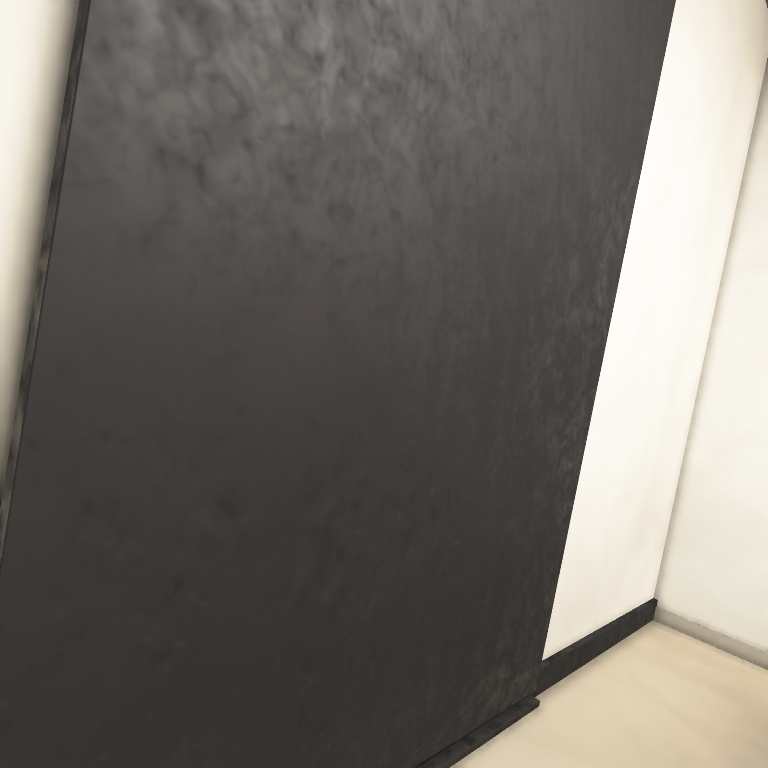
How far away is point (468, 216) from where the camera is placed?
1022 mm

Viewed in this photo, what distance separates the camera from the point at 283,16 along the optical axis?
0.695 meters

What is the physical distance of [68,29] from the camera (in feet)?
1.874

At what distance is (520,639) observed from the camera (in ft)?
4.812

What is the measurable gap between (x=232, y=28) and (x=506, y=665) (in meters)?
1.464

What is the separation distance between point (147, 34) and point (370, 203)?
359mm

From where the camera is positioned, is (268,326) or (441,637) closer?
(268,326)

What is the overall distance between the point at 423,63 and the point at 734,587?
7.610 ft

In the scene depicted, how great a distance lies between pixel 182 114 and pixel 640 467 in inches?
75.81

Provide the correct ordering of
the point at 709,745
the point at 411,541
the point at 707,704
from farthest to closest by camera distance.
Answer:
the point at 707,704 > the point at 709,745 > the point at 411,541

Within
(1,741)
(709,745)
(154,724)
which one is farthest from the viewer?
(709,745)

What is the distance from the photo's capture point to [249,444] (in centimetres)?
76.3

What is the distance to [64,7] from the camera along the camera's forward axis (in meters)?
0.566

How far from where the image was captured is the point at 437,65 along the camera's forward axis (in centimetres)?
90.2

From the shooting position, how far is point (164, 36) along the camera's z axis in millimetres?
600

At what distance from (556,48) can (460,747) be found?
5.171 ft

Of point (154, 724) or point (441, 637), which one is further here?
point (441, 637)

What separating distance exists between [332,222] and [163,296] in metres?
0.273

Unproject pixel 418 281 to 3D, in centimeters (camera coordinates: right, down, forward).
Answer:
(5.9, -17.5, 95.4)

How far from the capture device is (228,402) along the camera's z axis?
72.9 cm

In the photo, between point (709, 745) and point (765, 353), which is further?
point (765, 353)

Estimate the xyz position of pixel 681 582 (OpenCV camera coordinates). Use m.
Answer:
(1.260, 0.841, 2.366)

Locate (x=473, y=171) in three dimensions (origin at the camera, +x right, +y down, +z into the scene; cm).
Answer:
(16.2, -38.5, 101.1)
